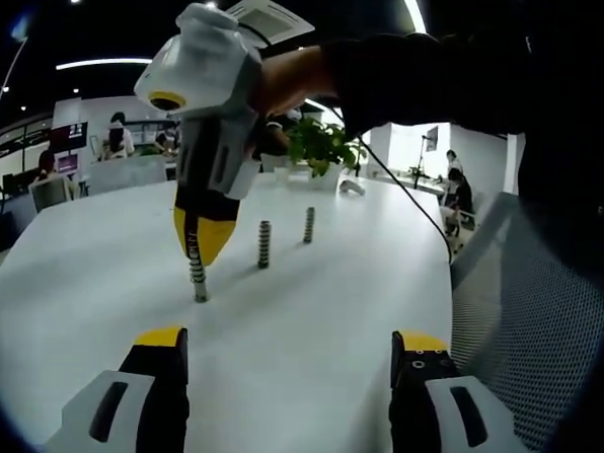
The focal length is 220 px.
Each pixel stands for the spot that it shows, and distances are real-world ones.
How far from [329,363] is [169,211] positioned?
19.67 inches

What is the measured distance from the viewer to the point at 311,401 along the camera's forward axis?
0.103 meters

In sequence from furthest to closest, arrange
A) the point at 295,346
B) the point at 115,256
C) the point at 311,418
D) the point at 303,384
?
the point at 115,256, the point at 295,346, the point at 303,384, the point at 311,418

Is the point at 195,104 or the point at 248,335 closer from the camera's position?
the point at 195,104

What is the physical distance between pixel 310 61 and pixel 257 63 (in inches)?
2.15

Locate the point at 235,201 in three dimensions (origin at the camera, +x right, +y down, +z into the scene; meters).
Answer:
(-0.049, -0.019, 0.154)

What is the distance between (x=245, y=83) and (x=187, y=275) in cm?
21.2

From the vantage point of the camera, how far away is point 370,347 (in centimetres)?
15.2

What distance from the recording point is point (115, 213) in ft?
1.365

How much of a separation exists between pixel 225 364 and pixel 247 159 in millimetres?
146

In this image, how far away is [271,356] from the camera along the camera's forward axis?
138 mm

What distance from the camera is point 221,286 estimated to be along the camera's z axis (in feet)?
0.706

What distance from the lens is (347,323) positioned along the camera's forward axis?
180mm

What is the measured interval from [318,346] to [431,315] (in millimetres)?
134

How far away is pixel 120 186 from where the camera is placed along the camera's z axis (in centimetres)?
78.9

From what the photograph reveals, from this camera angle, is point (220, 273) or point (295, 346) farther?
point (220, 273)

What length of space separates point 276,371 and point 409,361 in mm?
93

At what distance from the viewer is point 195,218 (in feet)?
0.542

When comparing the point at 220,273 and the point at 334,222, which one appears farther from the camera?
the point at 334,222

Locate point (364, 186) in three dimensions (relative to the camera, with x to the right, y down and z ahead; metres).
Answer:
(0.371, -0.236, 1.228)

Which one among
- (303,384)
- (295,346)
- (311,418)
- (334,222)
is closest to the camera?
(311,418)

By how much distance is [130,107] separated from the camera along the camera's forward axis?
2867 millimetres

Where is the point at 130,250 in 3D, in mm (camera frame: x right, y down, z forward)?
(-264, 35, 251)
